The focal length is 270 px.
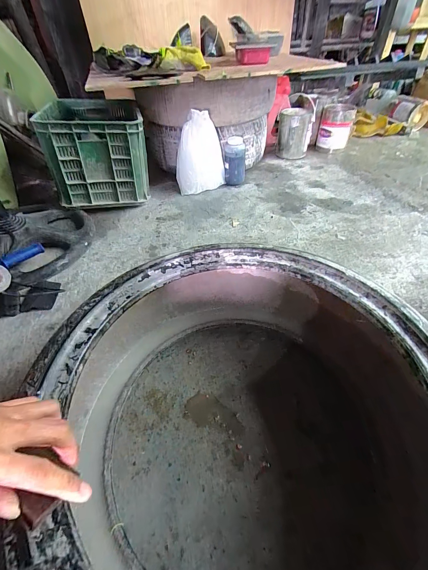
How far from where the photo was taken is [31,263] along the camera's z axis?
86.5 cm

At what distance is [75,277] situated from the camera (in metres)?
0.827

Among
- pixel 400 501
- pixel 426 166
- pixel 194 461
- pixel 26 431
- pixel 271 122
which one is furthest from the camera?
pixel 271 122

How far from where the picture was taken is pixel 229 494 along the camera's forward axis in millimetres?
439

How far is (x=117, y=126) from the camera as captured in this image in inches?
37.00

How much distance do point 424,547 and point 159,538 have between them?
0.359 metres

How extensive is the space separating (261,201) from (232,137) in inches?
12.85

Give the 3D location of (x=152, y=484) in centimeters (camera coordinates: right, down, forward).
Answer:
(-10.5, 33.9, 45.2)

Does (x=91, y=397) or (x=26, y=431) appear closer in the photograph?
(x=26, y=431)

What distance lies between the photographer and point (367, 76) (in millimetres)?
1719

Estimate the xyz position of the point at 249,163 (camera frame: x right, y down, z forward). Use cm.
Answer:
(17.4, -60.2, 131.4)

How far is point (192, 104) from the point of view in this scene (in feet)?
3.583

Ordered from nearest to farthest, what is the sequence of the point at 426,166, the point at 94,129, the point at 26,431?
the point at 26,431, the point at 94,129, the point at 426,166

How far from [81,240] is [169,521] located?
2.679 ft

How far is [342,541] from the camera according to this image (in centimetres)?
37.5

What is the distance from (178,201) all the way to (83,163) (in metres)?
0.380

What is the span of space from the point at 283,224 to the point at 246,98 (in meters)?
0.543

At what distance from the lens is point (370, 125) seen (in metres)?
1.639

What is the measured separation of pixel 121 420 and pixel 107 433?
1.48 inches

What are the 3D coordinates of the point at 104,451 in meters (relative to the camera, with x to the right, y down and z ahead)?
(-0.191, 0.290, 0.464)

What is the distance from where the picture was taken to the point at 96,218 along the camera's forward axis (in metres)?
1.102

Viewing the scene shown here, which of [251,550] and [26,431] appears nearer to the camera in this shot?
[26,431]

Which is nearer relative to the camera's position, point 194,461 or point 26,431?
point 26,431
